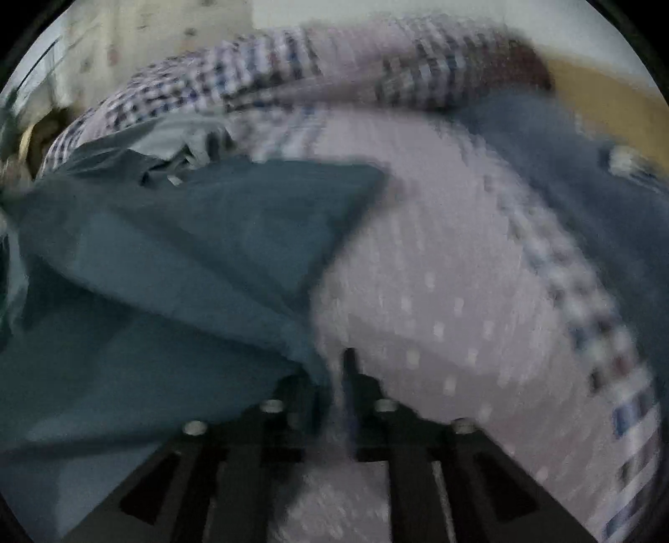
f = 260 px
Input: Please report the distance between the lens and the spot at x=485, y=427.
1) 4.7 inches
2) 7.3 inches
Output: 1) 4.7 inches
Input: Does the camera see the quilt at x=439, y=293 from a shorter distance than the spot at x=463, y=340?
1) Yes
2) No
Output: 2) No
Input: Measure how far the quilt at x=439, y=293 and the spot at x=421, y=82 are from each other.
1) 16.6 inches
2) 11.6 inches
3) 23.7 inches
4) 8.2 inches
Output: 3) 23.7 inches
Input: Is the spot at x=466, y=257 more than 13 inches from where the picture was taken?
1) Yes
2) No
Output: 2) No
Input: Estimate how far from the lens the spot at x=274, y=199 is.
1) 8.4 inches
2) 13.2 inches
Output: 1) 8.4 inches
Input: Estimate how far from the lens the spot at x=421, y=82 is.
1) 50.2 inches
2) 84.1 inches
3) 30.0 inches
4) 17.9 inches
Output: 4) 17.9 inches
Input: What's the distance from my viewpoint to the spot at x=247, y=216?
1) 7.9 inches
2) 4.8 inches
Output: 1) 7.9 inches
